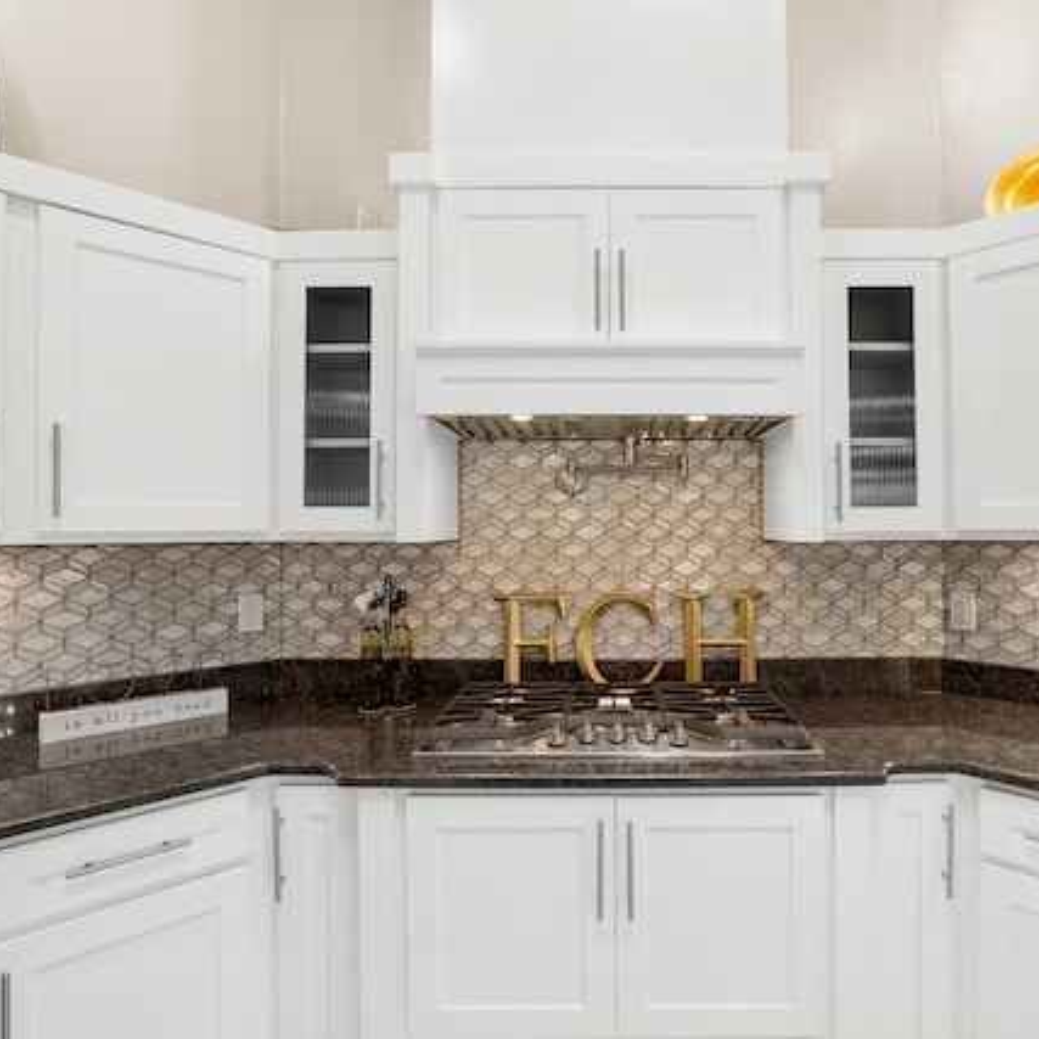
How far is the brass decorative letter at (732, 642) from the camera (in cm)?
237.0
